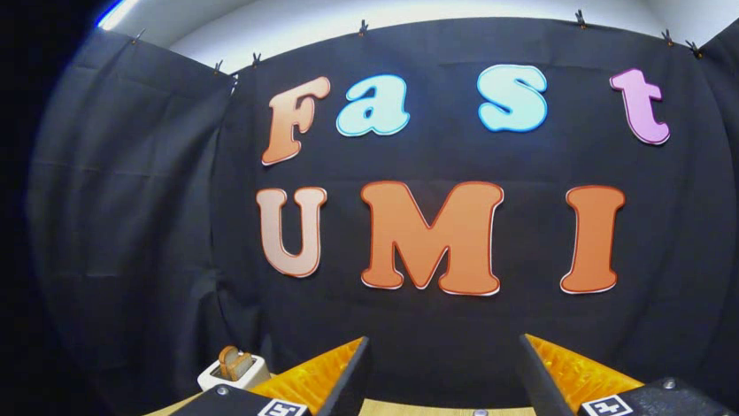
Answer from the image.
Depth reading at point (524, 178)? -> 588 mm.
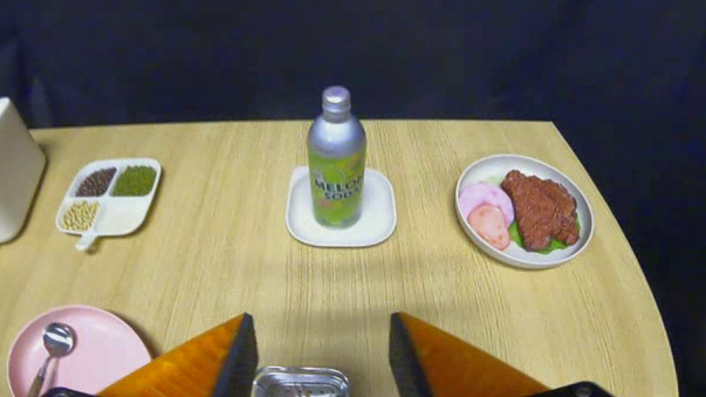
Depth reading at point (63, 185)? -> 519 mm.
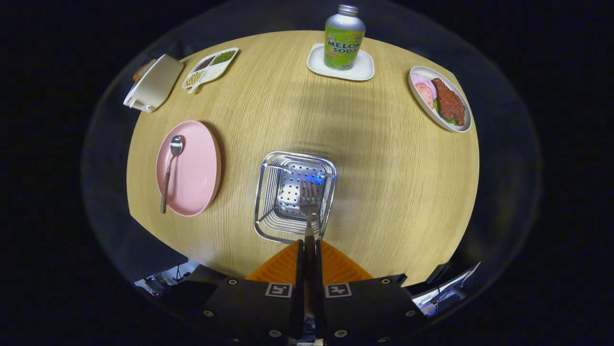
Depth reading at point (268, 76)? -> 250 mm.
